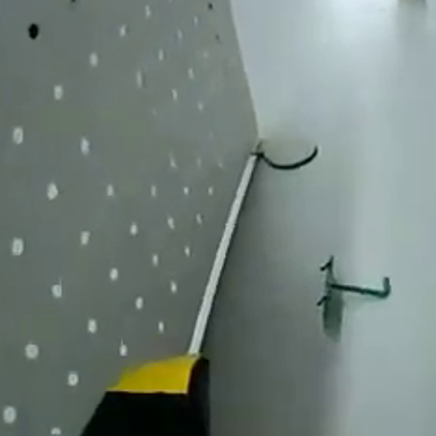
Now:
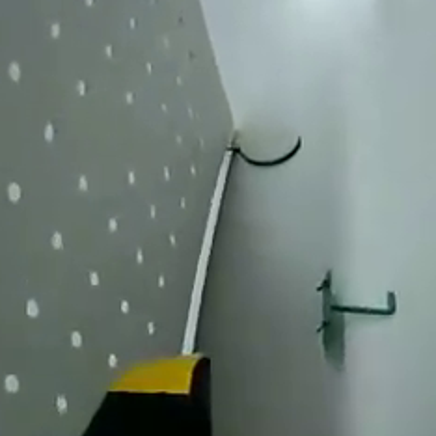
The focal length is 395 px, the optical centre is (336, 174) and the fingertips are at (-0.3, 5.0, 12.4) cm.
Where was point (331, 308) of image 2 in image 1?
[331, 286]
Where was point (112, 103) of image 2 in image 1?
[143, 120]
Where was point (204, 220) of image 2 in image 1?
[226, 213]
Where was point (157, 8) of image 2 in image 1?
[199, 26]
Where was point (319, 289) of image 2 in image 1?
[322, 269]
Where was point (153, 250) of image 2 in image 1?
[168, 255]
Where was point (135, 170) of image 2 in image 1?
[158, 181]
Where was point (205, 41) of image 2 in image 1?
[238, 57]
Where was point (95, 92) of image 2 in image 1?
[126, 113]
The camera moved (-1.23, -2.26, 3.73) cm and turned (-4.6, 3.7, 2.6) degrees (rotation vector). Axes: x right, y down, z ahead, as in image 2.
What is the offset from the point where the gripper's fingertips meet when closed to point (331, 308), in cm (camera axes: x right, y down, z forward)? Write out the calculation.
In image 1: (331, 286)
Lens distortion: small
Corrected for the turn = (331, 286) rotated by (4.6, -3.7, -2.6) degrees = (310, 253)
Parallax in y = 253 − 308 = -55 px
Pixels from centre = 253 − 174 = 79 px
Depth = (focal length × move down − pixels from centre × move ahead) ÷ parallax = (395 × (-2.26) − 79 × 3.73) ÷ (-55) = (-892.7 − 294.67) ÷ (-55) = -1187.37 ÷ (-55) = 21.6 cm
Right of the camera ≈ -0.3 cm
Down from the camera ≈ 7.6 cm
Offset = (right, down, depth) − fingertips = (-0.3, 7.6, 21.6) − (-0.3, 5.0, 12.4) = (0.0, 2.6, 9.2) cm
Would closing now pinch that exact spot? no
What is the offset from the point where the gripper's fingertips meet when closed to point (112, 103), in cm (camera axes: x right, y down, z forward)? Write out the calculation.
In image 1: (143, 120)
Lens distortion: too large to triangulate
Estimated depth ≈ 14.7 cm
Right of the camera ≈ -9.5 cm
Down from the camera ≈ -3.0 cm
Offset = (right, down, depth) − fingertips = (-9.5, -3.0, 14.7) − (-0.3, 5.0, 12.4) = (-9.2, -8.0, 2.3) cm
Would closing now pinch that exact spot? no
